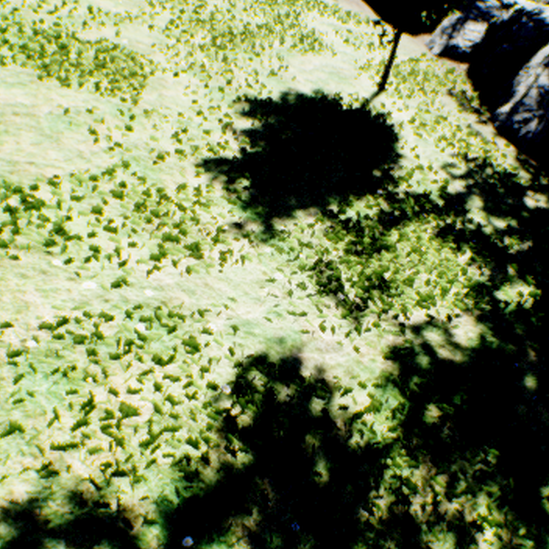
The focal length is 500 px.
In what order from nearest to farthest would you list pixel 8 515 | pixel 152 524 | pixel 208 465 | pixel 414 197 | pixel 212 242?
1. pixel 8 515
2. pixel 152 524
3. pixel 208 465
4. pixel 212 242
5. pixel 414 197

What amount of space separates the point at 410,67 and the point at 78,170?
29.0ft

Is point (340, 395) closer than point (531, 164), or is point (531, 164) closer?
point (340, 395)

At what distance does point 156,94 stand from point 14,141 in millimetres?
2606

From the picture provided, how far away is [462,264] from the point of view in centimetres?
586

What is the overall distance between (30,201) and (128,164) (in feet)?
4.27

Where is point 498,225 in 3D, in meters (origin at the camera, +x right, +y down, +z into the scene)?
(3.14, -0.67, 6.87)

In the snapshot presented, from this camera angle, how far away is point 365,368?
4.43m

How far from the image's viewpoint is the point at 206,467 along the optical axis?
3.33m

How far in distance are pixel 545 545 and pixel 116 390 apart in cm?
327

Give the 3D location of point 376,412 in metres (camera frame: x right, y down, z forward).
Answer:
(0.86, 1.16, 4.08)

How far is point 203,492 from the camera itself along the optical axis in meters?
3.20

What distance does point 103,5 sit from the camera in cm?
1041

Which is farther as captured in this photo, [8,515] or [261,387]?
[261,387]

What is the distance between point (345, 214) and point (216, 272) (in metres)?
2.16

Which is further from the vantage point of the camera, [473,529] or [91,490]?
[473,529]

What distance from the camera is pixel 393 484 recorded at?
3609 millimetres

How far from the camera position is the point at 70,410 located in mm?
3232

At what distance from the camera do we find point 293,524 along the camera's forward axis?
317cm

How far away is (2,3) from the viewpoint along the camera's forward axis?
9146mm

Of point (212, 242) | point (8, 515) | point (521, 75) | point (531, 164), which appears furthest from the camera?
point (521, 75)

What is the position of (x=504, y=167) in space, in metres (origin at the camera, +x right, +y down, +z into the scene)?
(3.85, -1.76, 8.25)

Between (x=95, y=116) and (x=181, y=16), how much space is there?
5.55 meters
